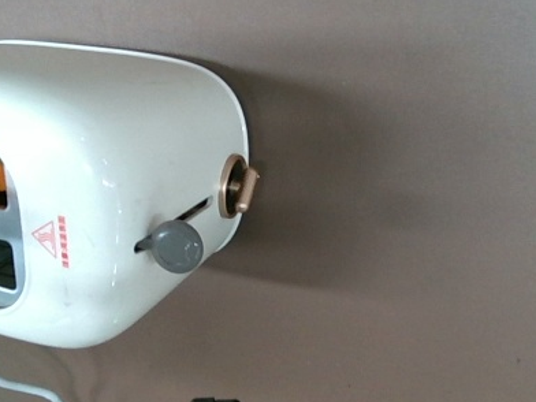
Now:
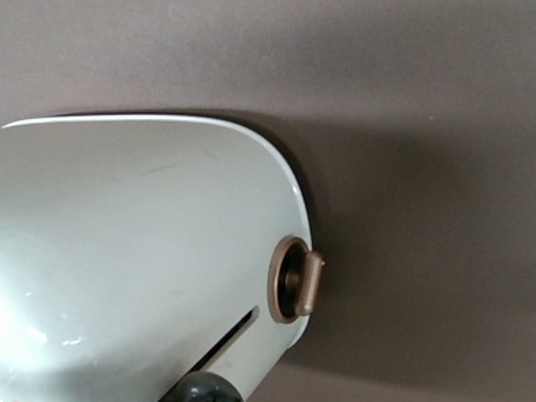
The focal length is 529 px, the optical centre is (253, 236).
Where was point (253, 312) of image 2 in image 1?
[209, 199]
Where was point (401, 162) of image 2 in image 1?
[319, 113]
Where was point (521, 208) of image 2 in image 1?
[395, 154]
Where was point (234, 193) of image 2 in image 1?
[203, 113]
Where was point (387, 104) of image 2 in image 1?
[315, 70]
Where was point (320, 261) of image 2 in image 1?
[256, 175]
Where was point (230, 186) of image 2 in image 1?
[201, 108]
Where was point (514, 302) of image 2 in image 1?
[384, 222]
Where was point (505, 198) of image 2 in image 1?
[385, 146]
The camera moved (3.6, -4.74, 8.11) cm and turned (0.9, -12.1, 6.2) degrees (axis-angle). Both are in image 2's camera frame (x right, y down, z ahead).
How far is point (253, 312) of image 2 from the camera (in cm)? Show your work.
In image 1: (209, 199)
Lens distortion: small
Without the rotation = (209, 199) rotated by (-0.9, 12.1, -6.2) degrees = (318, 206)
Disparity in y = 206 - 312 = -106 px
Pixels from centre = 206 - 236 = -30 px
Depth = (focal length * move down - pixels from centre * move ahead) / disparity = (529 * (-4.74) - (-30) * 8.11) / (-106) = (-2507.46 - (-243.3)) / (-106) = -2264.16 / (-106) = 21.4 cm
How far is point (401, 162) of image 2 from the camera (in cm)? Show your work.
In image 1: (319, 113)
Lens distortion: small
Without the rotation = (319, 113) rotated by (-0.9, 12.1, -6.2) degrees = (422, 103)
Disparity in y = 103 - 162 = -59 px
Pixels from centre = 103 - 236 = -133 px
Depth = (focal length * move down - pixels from centre * move ahead) / disparity = (529 * (-4.74) - (-133) * 8.11) / (-59) = (-2507.46 - (-1078.63)) / (-59) = -1428.83 / (-59) = 24.2 cm
